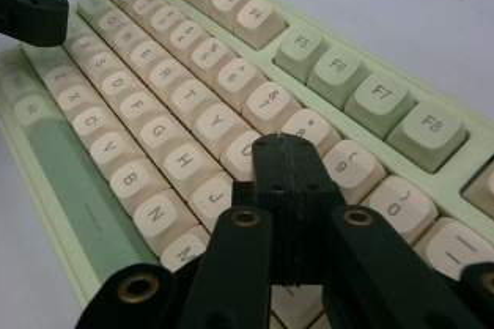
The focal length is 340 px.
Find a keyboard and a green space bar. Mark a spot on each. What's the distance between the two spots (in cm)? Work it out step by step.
Keyboard: at (191, 70), depth ≈ 15.3 cm
Green space bar: at (114, 246), depth ≈ 11.5 cm
Gap across the image ≈ 7.0 cm
Depth gap = 15.3 - 11.5 = 3.8 cm
Straight-line distance = √(gap across the image² + depth gap²) = √(7.0² + 3.8²) = 8.0 cm
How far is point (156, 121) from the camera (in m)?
0.138
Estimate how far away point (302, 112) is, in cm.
12.1
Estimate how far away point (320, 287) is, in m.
0.084
